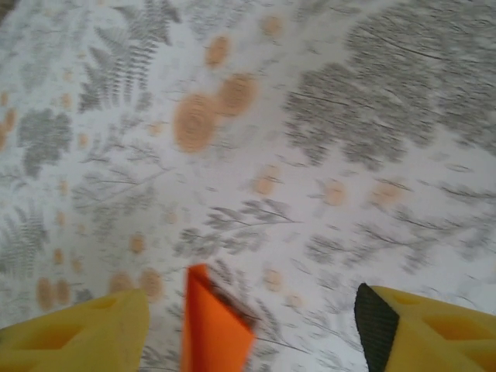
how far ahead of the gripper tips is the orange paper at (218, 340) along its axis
0.08 m
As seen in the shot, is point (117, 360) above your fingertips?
no
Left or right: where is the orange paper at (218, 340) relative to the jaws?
left
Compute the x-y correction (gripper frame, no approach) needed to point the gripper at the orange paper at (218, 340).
0.02 m to the left, 0.12 m down
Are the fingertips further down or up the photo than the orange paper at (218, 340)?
up
